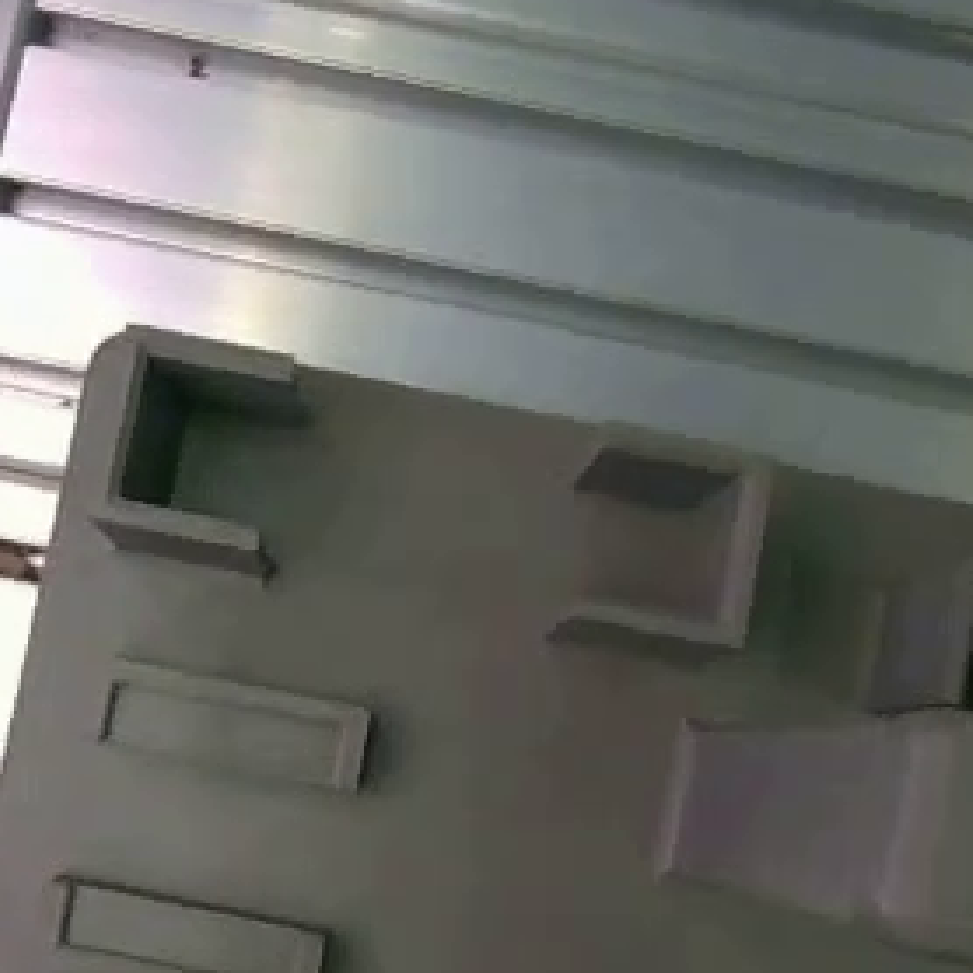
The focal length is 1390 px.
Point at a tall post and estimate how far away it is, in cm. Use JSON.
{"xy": [911, 838], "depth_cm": 16.2}
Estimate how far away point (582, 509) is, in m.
0.300
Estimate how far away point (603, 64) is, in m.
0.312
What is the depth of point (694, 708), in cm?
29.8
